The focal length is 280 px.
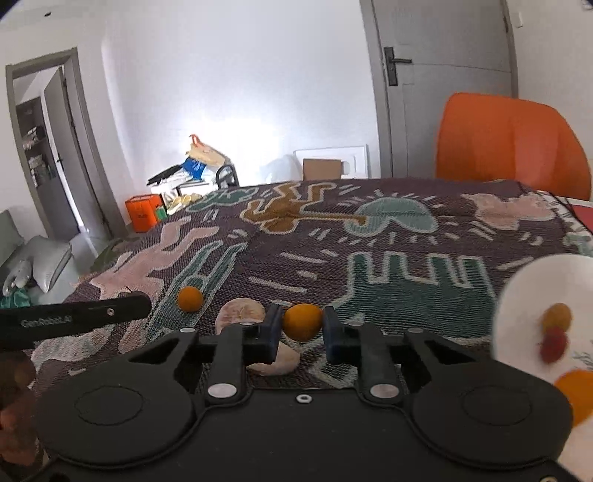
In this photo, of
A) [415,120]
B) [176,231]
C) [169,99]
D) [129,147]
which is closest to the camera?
[176,231]

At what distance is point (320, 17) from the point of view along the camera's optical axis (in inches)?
46.98

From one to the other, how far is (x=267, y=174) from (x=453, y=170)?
4.140ft

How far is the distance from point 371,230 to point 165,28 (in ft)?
7.363

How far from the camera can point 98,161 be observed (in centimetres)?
199.3

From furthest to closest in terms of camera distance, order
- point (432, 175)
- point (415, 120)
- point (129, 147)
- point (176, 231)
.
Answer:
point (129, 147) → point (432, 175) → point (415, 120) → point (176, 231)

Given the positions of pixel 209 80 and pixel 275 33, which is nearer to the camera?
pixel 275 33

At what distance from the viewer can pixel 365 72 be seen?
51.93 inches

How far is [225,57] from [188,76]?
347mm

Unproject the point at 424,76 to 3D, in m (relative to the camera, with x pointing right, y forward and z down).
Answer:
(0.665, 1.225, -0.937)

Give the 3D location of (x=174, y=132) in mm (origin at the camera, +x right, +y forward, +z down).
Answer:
(-1030, 1886, -891)

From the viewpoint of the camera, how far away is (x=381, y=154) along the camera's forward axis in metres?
1.554

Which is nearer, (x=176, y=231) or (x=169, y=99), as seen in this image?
(x=176, y=231)

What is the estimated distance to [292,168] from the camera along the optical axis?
163.5 cm

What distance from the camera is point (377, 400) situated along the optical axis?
53 millimetres

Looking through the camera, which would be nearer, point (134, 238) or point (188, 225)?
point (188, 225)

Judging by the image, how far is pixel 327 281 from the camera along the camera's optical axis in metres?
0.255

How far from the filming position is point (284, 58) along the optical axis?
1.395 meters

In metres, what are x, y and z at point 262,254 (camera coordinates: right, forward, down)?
(-0.046, 0.308, 0.011)

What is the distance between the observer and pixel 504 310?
14.2 centimetres

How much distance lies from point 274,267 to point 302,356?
0.117 m

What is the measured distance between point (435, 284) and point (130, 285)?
34.1cm

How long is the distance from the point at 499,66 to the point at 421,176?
2.891 ft
